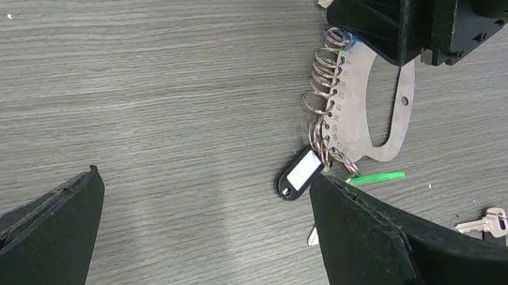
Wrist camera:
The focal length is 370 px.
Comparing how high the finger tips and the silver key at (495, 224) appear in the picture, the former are higher.
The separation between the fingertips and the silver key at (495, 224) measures 11.7 in.
